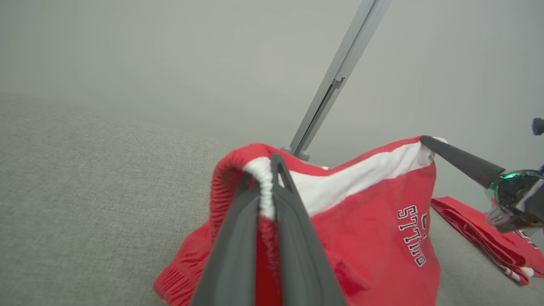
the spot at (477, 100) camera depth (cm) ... 67
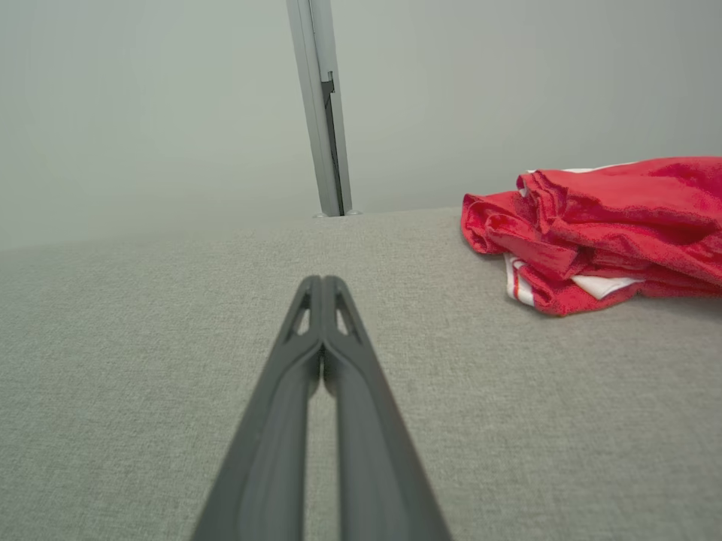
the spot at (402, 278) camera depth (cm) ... 31
